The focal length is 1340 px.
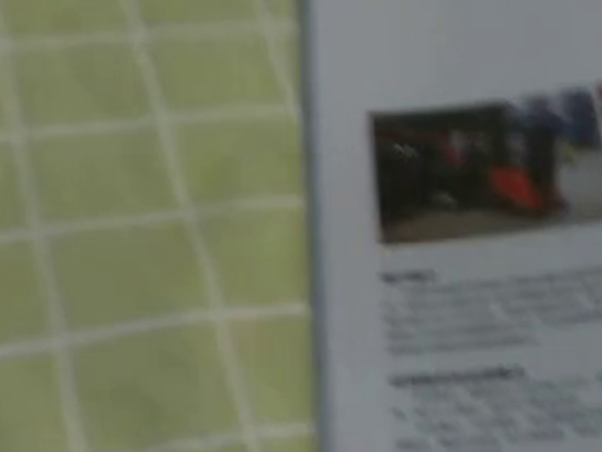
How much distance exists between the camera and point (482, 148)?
19.26 inches

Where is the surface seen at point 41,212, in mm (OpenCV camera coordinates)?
(-85, -4, 435)

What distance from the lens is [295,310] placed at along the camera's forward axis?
0.432 metres

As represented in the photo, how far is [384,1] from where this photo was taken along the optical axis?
0.530 meters

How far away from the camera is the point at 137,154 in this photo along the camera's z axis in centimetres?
45.9

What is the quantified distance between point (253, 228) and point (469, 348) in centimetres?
8.1

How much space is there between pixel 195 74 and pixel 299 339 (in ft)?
0.386

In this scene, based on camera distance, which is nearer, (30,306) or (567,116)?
(30,306)

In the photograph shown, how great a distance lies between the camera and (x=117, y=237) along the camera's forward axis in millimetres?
436

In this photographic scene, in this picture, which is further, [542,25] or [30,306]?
[542,25]

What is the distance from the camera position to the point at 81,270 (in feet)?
1.392

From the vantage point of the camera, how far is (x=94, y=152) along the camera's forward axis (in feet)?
1.496

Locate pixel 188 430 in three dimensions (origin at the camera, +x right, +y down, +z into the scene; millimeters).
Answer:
(-33, 61, 397)

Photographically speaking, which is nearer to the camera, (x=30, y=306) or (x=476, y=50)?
(x=30, y=306)

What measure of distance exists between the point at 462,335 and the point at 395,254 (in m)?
0.036

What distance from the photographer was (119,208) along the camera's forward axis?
17.45 inches

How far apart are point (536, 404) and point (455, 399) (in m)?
0.026

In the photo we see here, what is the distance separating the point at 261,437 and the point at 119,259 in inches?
2.99

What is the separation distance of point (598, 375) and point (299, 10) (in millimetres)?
182

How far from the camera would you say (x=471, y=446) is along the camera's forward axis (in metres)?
0.412

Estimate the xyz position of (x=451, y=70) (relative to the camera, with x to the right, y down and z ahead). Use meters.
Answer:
(0.057, -0.059, 0.512)
